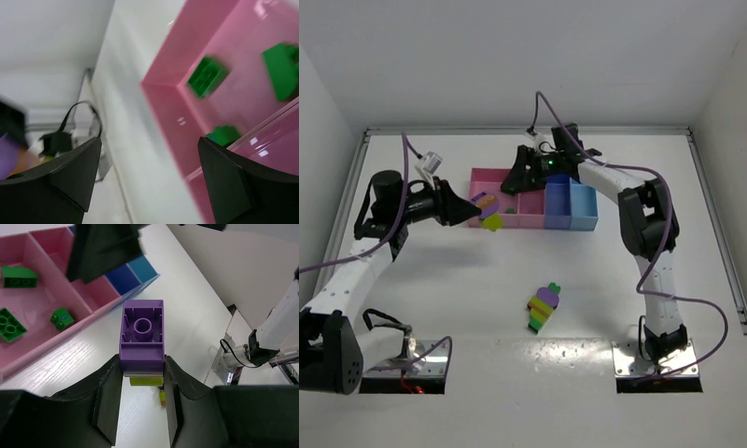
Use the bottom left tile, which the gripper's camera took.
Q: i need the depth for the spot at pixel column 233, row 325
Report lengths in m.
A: 0.753 meters.
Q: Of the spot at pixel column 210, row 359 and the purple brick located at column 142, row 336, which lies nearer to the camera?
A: The purple brick located at column 142, row 336.
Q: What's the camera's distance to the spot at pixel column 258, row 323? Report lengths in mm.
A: 817 millimeters.
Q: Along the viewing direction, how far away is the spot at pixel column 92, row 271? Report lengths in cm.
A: 20.9 centimeters.
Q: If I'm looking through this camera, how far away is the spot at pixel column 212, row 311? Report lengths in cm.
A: 70.1 centimeters.
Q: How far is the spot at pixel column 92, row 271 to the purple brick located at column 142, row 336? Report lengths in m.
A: 0.119 meters.
